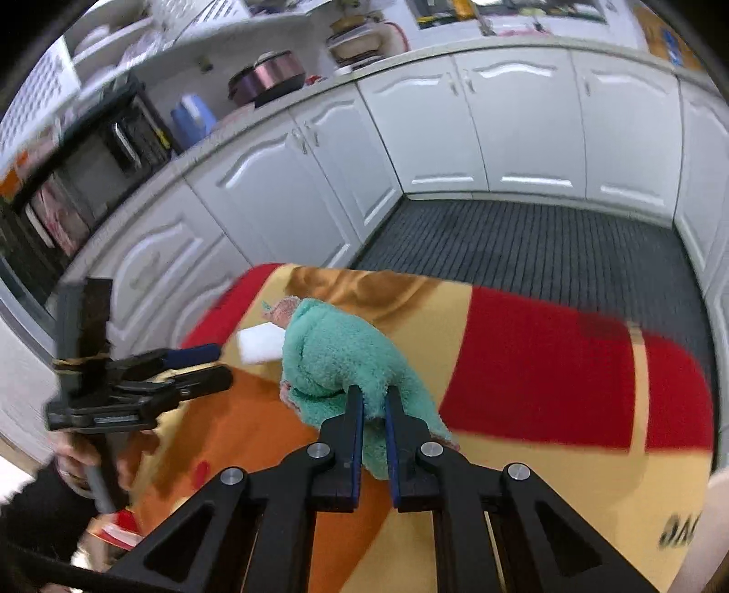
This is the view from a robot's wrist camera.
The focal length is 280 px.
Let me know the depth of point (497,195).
108.6 centimeters.
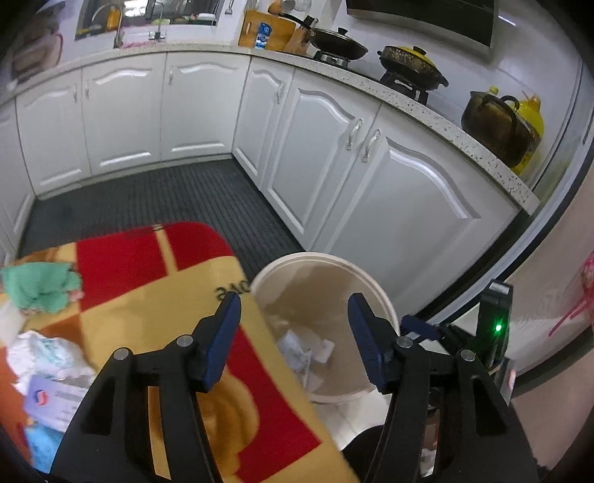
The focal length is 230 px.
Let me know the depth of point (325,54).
83.1 centimeters.
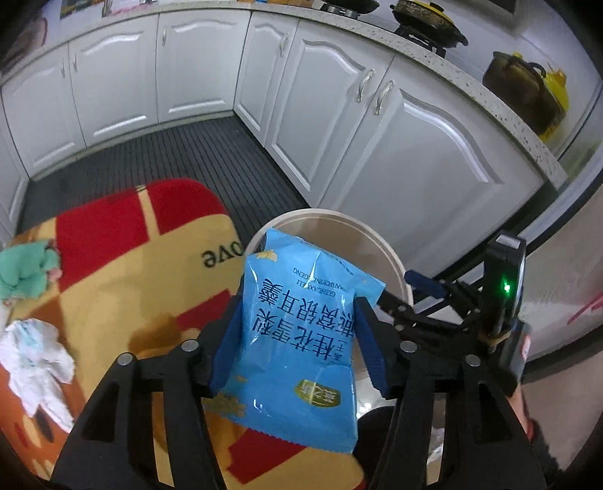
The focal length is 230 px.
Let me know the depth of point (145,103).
83.7 centimeters.
